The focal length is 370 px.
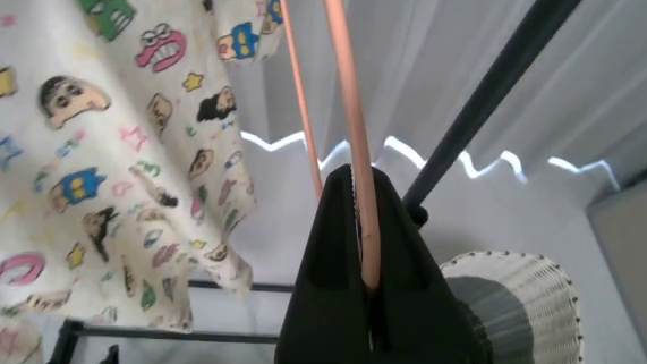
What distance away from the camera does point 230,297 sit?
1055mm

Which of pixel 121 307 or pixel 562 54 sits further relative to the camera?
pixel 562 54

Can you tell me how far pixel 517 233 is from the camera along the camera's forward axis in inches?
49.96

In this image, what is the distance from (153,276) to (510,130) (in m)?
1.176

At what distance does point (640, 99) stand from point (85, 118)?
4.771 ft

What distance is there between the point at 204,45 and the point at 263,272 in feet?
2.843

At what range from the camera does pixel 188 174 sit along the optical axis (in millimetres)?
412

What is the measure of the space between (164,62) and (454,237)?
112.5cm

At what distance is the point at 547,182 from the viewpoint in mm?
1382

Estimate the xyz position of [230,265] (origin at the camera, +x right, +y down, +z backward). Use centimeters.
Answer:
(-14.2, 12.8, -55.7)

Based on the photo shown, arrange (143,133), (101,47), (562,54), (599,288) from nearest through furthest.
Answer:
(101,47) → (143,133) → (562,54) → (599,288)

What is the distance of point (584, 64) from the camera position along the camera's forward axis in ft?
3.250

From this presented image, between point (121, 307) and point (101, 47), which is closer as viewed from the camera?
point (101, 47)

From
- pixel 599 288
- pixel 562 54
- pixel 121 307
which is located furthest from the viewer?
pixel 599 288

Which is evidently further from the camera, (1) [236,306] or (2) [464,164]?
(2) [464,164]

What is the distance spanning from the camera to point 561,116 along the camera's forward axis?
1.179 meters

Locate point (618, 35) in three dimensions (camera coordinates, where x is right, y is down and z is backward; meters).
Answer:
(0.746, -0.370, -0.910)

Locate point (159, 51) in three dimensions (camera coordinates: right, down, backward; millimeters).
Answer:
(-135, -107, -299)

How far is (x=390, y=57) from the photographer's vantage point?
934 millimetres

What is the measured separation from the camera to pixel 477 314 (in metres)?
0.964

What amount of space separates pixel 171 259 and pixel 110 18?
0.415 m

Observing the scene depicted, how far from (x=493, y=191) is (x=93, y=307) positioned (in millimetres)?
1291

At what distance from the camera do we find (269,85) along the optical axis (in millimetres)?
1044
